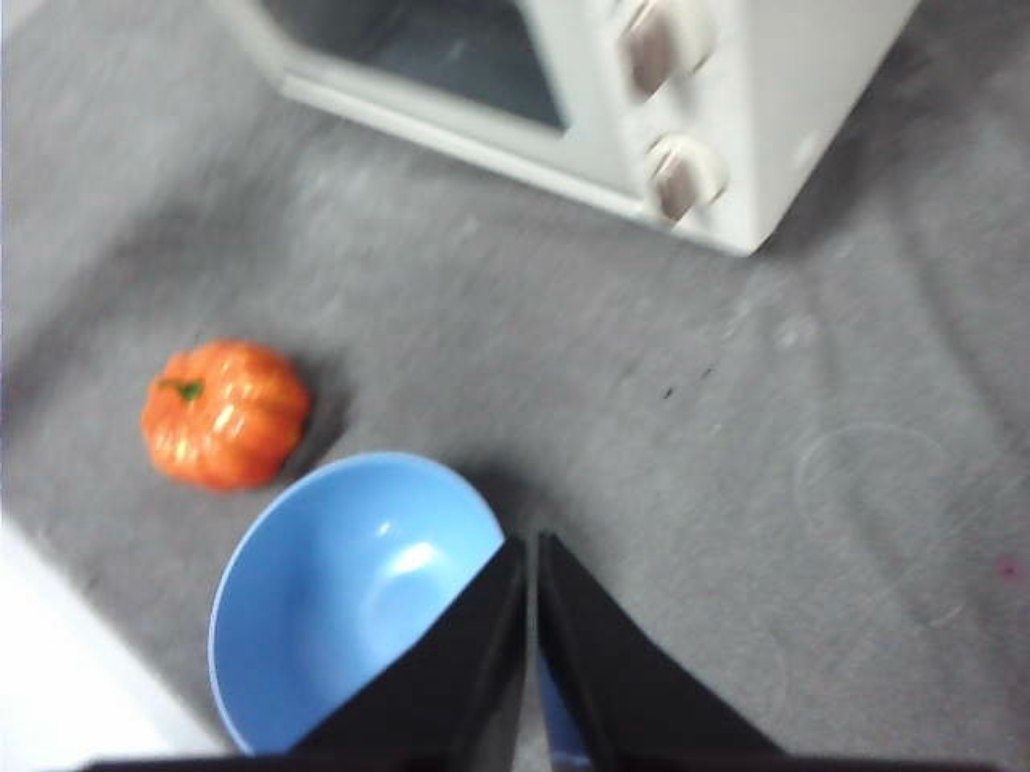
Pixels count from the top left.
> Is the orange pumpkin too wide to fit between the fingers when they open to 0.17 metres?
no
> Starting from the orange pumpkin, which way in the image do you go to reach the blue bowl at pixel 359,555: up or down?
down
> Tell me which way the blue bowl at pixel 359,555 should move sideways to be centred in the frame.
right
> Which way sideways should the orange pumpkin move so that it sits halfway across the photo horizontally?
right
